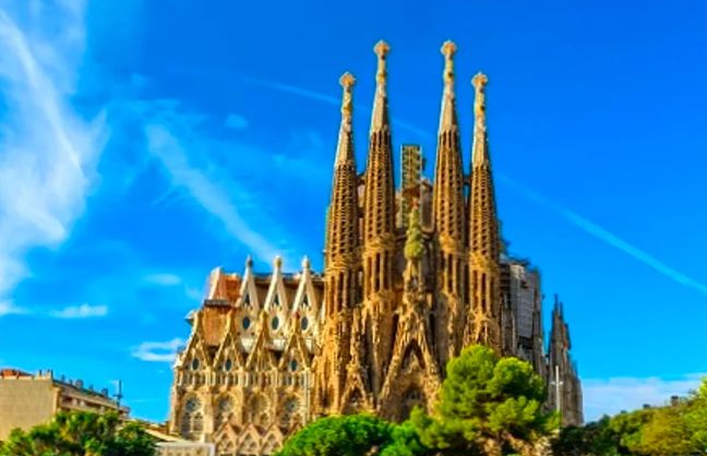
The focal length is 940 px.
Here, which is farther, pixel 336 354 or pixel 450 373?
pixel 336 354

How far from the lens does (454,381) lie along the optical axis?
4001 centimetres

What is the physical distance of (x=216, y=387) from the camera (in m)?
57.5

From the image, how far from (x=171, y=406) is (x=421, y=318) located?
16348 mm

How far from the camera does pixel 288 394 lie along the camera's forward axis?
57341 millimetres

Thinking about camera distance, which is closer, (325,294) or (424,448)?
(424,448)

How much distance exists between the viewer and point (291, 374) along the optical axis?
57.8m

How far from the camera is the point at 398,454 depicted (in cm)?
3768

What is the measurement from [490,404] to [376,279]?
59.4 ft

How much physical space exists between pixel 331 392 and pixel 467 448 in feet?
50.5

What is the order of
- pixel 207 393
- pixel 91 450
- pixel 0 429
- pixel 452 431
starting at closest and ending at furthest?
1. pixel 91 450
2. pixel 452 431
3. pixel 0 429
4. pixel 207 393

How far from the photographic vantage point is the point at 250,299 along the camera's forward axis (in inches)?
2484

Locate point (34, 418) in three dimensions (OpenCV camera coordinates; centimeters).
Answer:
(-1626, 970, 4795)

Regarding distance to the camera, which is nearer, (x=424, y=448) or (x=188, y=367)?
(x=424, y=448)

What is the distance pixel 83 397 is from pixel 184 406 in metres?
6.47

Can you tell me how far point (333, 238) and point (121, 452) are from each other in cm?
2639

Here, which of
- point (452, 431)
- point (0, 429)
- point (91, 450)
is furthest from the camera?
point (0, 429)

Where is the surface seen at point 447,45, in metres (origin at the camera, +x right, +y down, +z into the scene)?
(6.28, -12.15, 62.40)

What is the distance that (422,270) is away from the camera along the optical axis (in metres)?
56.8

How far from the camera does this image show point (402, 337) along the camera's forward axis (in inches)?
2127

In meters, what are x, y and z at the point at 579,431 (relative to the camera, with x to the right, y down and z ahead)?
(10.74, 9.65, 44.33)

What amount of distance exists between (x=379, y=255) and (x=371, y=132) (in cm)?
866

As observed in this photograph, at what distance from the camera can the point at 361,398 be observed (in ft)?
173
